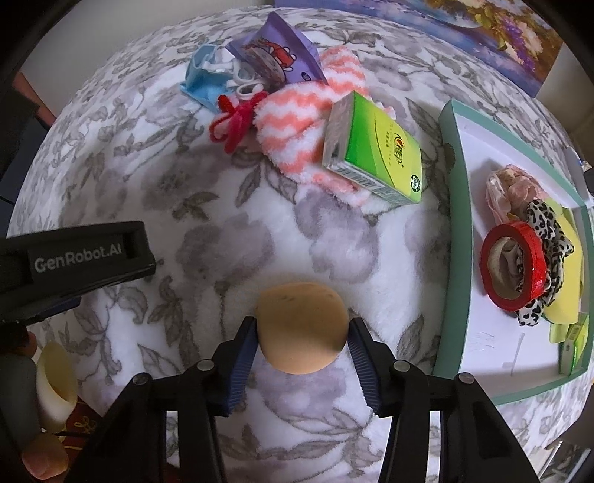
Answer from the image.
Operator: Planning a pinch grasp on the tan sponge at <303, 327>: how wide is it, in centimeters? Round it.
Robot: 5 cm
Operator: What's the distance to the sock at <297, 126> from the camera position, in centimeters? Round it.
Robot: 12 cm
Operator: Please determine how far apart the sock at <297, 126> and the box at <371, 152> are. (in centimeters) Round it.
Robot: 5 cm
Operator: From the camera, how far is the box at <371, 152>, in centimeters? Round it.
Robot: 10 cm
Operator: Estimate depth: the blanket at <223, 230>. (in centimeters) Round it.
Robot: 14 cm
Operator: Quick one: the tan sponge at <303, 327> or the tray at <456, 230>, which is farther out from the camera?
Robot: the tray
